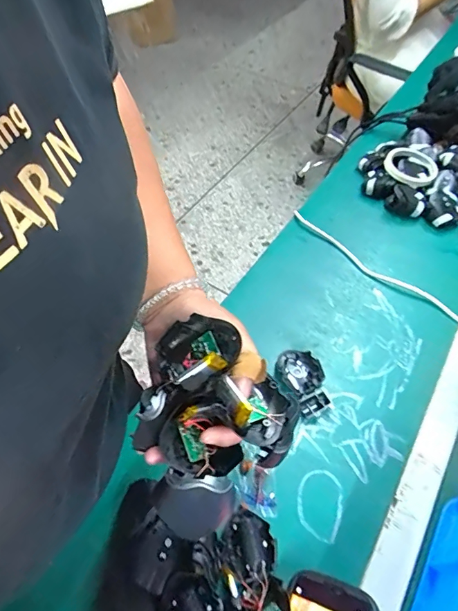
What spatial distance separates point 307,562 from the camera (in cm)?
41.7

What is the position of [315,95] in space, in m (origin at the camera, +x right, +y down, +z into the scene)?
(0.462, -1.122, 2.228)

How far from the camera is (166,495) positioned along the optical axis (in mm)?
264

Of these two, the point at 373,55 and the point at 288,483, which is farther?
the point at 373,55

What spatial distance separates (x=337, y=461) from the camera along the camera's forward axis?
476 millimetres

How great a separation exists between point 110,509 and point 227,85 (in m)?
2.431

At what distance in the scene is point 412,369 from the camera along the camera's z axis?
0.546 metres

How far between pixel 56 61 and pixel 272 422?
0.241m

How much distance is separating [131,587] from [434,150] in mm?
814

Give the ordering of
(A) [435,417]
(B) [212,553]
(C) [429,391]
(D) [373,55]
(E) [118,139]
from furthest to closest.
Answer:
(D) [373,55], (A) [435,417], (C) [429,391], (B) [212,553], (E) [118,139]

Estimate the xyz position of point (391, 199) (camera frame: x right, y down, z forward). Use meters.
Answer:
(0.284, -0.184, 0.726)

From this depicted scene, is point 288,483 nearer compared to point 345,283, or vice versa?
point 288,483

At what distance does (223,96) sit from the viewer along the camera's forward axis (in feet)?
7.689

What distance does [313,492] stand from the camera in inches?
17.90

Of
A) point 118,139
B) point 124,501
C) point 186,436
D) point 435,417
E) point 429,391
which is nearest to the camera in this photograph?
point 118,139

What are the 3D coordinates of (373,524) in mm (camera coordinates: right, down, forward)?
(153, 232, 442)

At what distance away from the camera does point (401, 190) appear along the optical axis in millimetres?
705

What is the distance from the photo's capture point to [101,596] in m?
0.385

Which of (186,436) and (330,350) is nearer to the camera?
(186,436)

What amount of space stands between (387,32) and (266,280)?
1.048m

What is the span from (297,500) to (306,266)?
0.339 metres

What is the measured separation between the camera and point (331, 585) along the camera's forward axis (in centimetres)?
36.8

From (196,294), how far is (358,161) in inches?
23.97
